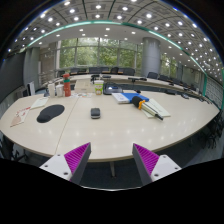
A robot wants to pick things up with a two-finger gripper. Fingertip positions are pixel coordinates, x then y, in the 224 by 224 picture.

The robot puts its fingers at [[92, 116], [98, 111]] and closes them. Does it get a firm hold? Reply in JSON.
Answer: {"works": false, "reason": "too_narrow"}

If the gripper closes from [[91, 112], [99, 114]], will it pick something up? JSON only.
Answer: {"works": false, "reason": "too_narrow"}

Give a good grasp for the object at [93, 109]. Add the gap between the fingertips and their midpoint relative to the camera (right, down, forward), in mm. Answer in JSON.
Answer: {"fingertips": [[89, 113], [101, 113]], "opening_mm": 75, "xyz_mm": [-98, 12, 509]}

